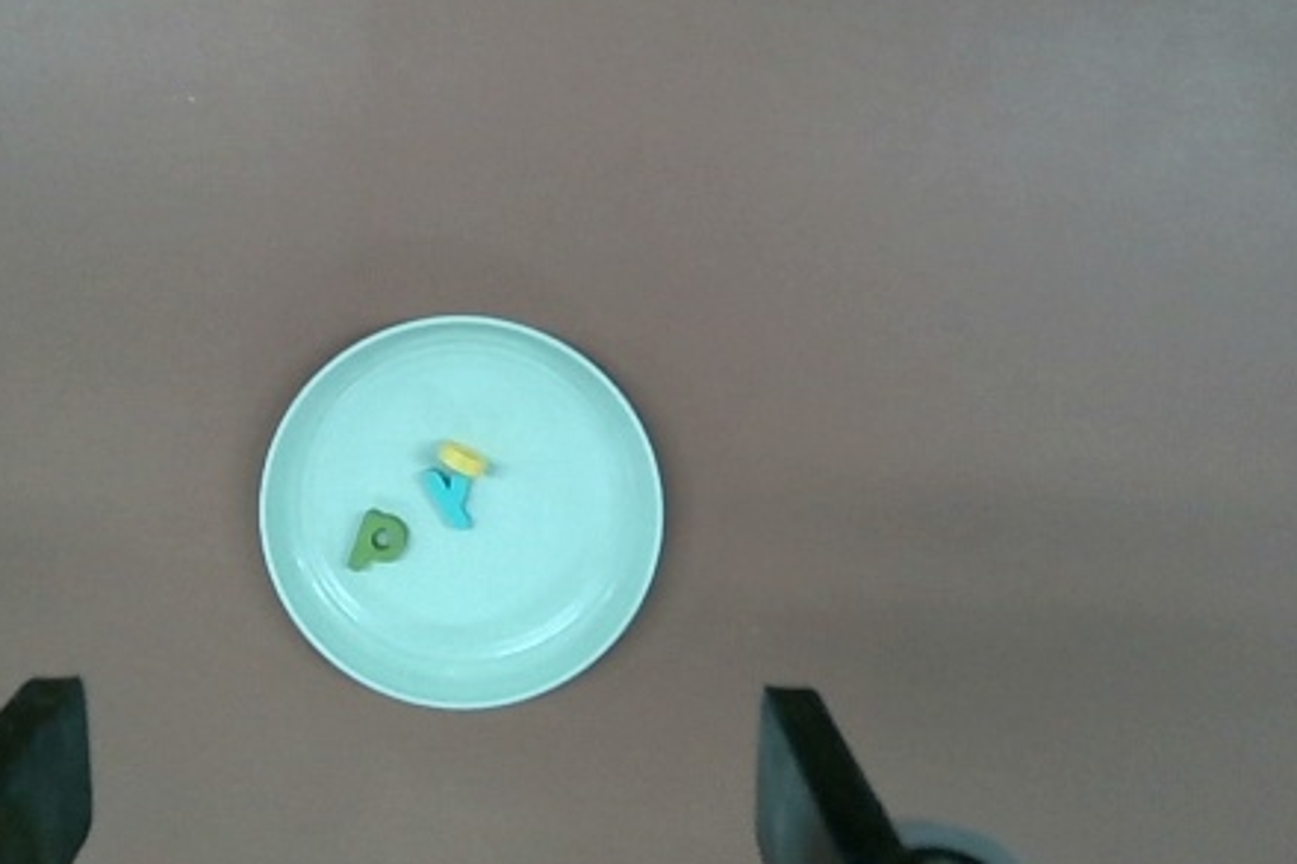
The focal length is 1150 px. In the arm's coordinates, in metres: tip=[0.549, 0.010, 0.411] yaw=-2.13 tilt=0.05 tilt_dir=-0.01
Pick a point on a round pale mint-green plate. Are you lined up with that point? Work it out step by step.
Round pale mint-green plate: at (508, 617)
Going straight down, the gripper lands at: (500, 358)
Gap right in the picture ≈ 0.001 m
Gap up in the picture ≈ -0.136 m
Picture right, in the arm's axes = (cos(yaw), sin(yaw)) = (cos(-2.13), sin(-2.13)) = (-0.531, -0.848)
Picture up, in the arm's axes = (-sin(yaw), cos(yaw)) = (0.848, -0.531)
Move = gap right · picture right + gap up · picture up = 0.001 · (-0.531, -0.848) + (-0.136) · (0.848, -0.531) = (-0.116, 0.071) m
Goal = tip + move = (0.549, 0.010) + (-0.116, 0.071) = (0.433, 0.081) m
Distance to move = √((-0.116)² + 0.071²) = 0.136 m
Lined up (within 0.02 m)? 0.136 ≥ 0.02, so no
